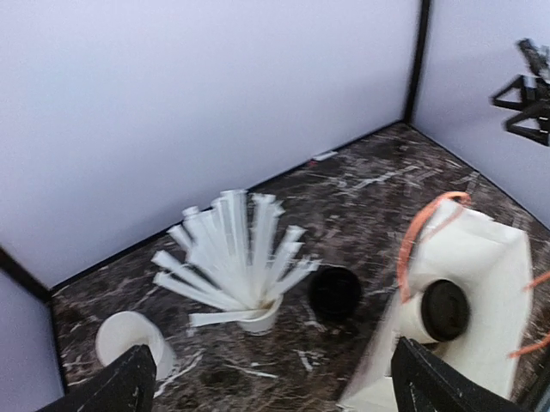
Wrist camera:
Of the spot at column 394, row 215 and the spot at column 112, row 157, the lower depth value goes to the spot at column 112, row 157.
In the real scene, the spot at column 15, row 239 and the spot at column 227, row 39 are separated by 57.7 centimetres, point to point.
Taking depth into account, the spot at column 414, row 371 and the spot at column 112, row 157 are 55.1 centimetres apart.
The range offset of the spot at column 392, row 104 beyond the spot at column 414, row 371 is 76.1 centimetres.
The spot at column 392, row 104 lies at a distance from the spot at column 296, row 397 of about 84.0 centimetres.
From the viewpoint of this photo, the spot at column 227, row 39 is 47.1 centimetres away.
